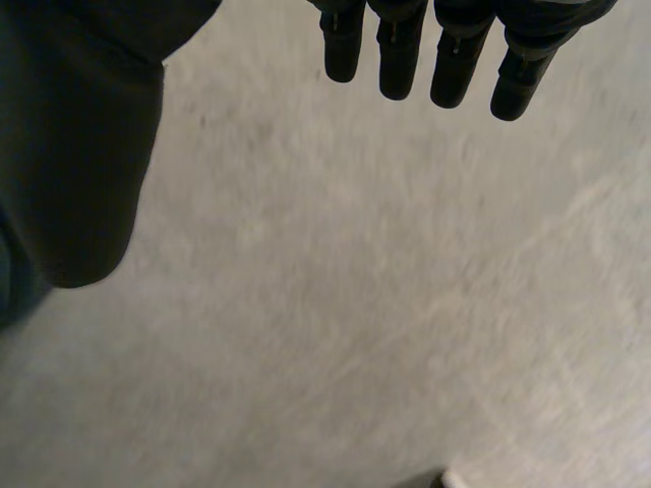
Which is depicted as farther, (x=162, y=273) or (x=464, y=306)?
(x=464, y=306)

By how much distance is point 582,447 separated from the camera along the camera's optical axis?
1115 mm

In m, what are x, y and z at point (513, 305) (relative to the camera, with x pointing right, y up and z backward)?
(0.404, -0.137, -0.843)

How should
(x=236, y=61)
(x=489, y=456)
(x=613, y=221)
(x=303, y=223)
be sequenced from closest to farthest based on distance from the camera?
(x=236, y=61), (x=303, y=223), (x=613, y=221), (x=489, y=456)

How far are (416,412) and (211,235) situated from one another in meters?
0.620

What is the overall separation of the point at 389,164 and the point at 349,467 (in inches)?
28.03

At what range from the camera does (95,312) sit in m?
0.649

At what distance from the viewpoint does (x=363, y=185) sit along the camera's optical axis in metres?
0.664

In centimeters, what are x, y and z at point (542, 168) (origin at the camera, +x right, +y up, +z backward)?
(40.3, 13.2, -72.7)

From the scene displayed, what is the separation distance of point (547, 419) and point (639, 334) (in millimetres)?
307

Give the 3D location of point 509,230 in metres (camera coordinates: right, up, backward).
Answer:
(0.358, 0.020, -0.765)

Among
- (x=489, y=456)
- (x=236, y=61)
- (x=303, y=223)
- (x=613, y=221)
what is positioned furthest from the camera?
(x=489, y=456)

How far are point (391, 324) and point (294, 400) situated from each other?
25.0cm

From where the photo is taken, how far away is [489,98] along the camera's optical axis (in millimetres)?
652

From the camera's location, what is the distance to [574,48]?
0.649m

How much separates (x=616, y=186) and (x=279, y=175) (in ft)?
2.181

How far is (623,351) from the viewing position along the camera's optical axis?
38.86 inches

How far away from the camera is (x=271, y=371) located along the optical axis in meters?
0.773

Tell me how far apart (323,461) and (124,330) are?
0.538 meters

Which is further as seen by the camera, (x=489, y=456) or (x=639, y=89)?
(x=489, y=456)

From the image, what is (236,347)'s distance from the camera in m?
0.733

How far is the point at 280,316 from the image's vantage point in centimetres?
72.7

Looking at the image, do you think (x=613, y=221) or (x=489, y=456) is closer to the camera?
(x=613, y=221)
